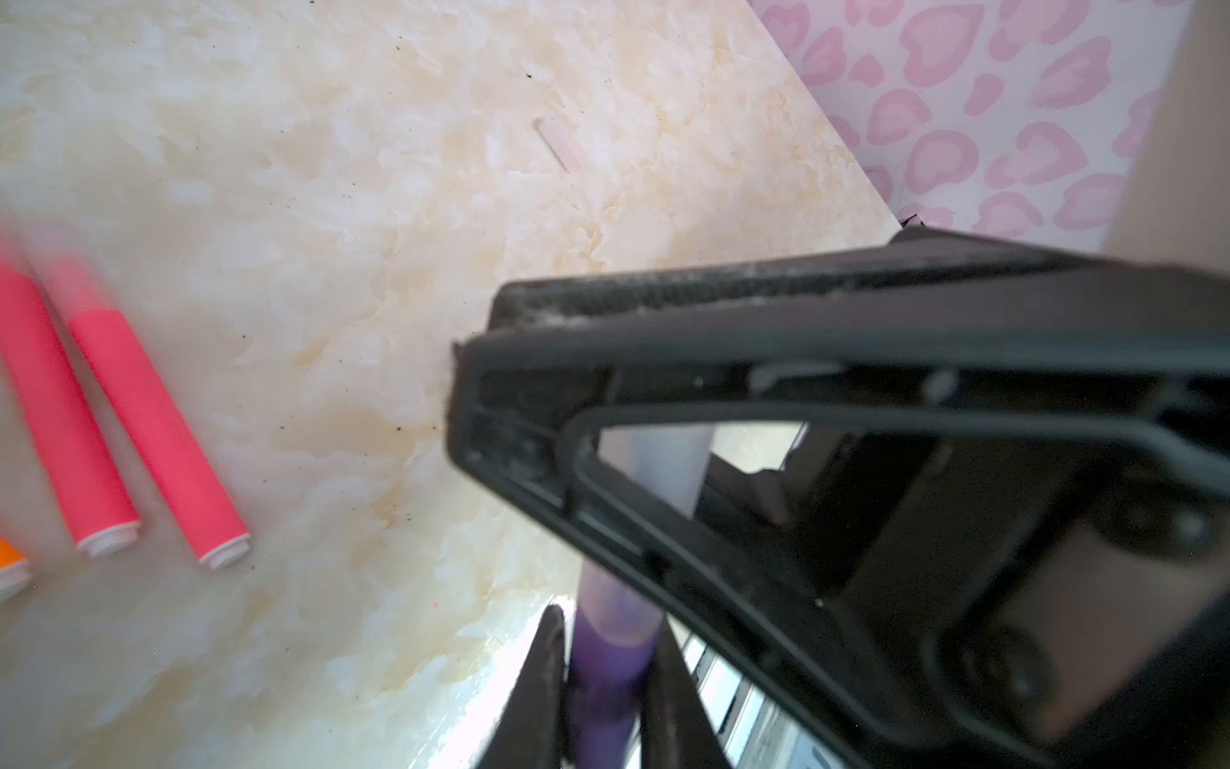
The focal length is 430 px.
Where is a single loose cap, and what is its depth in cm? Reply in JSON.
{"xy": [561, 143], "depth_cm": 30.7}
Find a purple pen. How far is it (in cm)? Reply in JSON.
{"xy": [609, 671], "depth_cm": 6.9}
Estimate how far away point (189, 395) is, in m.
0.17
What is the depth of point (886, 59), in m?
0.51
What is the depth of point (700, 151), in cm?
38.3
